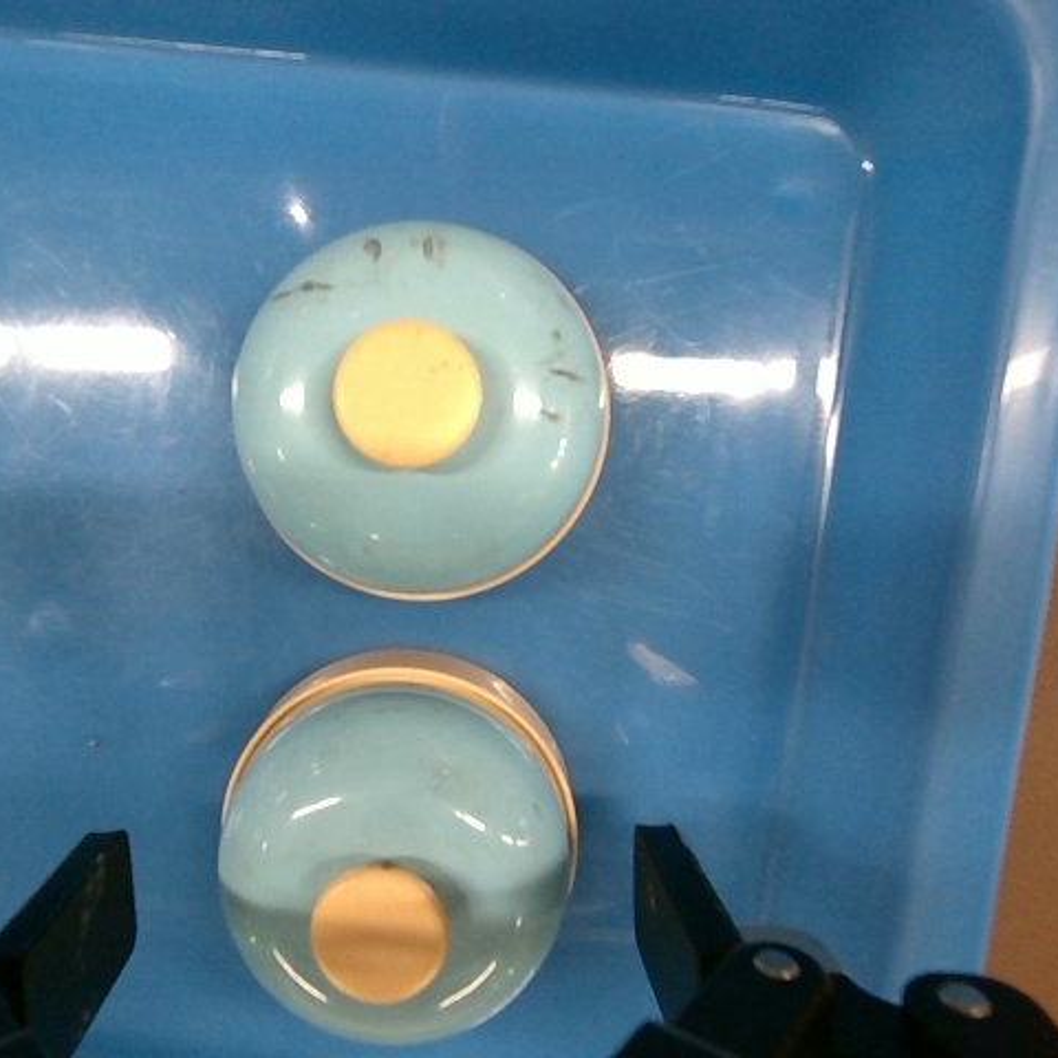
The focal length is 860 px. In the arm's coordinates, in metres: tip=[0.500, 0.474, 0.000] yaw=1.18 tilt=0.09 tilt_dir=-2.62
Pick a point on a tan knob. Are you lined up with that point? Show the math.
Tan knob: pixel (378, 920)
Spot straight below the gripper: (383, 842)
Error right in the image ≈ 0.005 m
Error up in the image ≈ 0.007 m (measured in the arm's xy plane; from this camera angle, the point appears below the landing spot)
Image right, in the arm's axes = (cos(yaw), sin(yaw)) = (cos(1.18), sin(1.18)) = (0.381, 0.925)
Image up, in the arm's axes = (-sin(yaw), cos(yaw)) = (-0.925, 0.381)
Move = error right × image right + error up × image up = 0.005 × (0.381, 0.925) + 0.007 × (-0.925, 0.381) = (-0.005, 0.007) m
Goal = tip + move = (0.500, 0.474) + (-0.005, 0.007) = (0.495, 0.481) m
Distance to move = √((-0.005)² + 0.007²) = 0.009 m
Lined up (within 0.02 m)? 0.009 < 0.02, so yes
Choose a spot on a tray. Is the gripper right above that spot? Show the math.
Tray: pixel (20, 607)
Spot straight below the gripper: (383, 842)
Error right in the image ≈ -0.069 m
Error up in the image ≈ 0.046 m
Image right, in the arm's axes = (cos(yaw), sin(yaw)) = (cos(1.18), sin(1.18)) = (0.381, 0.925)
Image up, in the arm's axes = (-sin(yaw), cos(yaw)) = (-0.925, 0.381)
Move = error right × image right + error up × image up = -0.069 × (0.381, 0.925) + 0.046 × (-0.925, 0.381) = (-0.069, -0.046) m
Goal = tip + move = (0.500, 0.474) + (-0.069, -0.046) = (0.431, 0.428) m
Distance to move = √((-0.069)² + (-0.046)²) = 0.083 m
Lined up (within 0.02 m)? 0.083 ≥ 0.02, so no
